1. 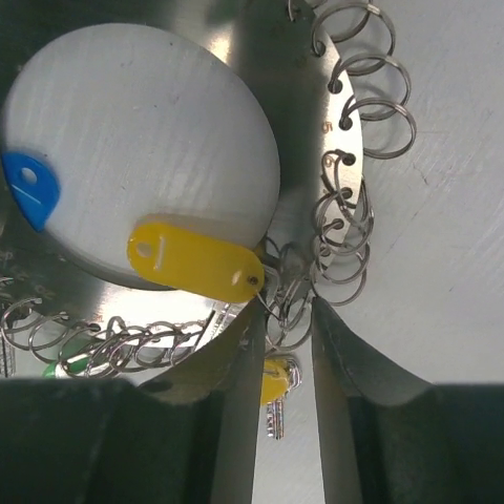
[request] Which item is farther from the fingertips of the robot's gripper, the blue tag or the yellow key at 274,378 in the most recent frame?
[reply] The blue tag
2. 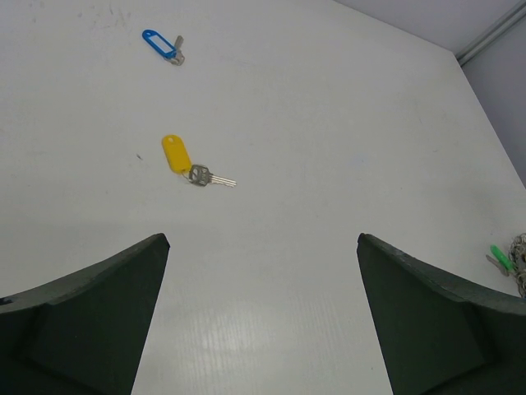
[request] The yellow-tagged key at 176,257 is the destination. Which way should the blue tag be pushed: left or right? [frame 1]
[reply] Right
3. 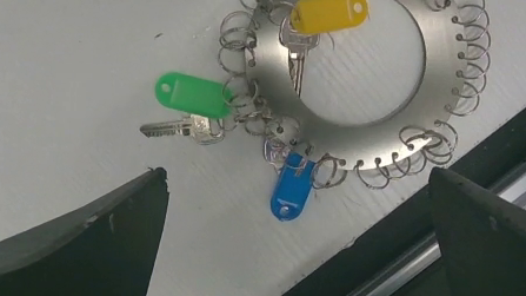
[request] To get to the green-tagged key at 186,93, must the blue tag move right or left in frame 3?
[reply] Left
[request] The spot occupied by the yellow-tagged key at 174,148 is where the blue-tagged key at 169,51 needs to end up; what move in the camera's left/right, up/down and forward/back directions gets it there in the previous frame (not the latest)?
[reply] Right: 2.2 cm, down: 12.8 cm, back: 5.0 cm
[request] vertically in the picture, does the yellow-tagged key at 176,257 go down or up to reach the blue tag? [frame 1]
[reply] Up
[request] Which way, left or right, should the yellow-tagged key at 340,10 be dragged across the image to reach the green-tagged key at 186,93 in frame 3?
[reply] Left
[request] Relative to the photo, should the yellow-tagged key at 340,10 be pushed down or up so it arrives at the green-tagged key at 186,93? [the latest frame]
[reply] Down
